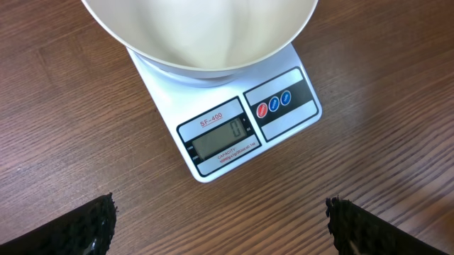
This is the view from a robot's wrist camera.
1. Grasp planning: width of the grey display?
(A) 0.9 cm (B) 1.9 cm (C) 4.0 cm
(B) 1.9 cm
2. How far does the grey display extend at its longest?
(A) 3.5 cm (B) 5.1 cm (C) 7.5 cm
(B) 5.1 cm
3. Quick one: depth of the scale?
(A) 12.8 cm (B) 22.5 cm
(B) 22.5 cm
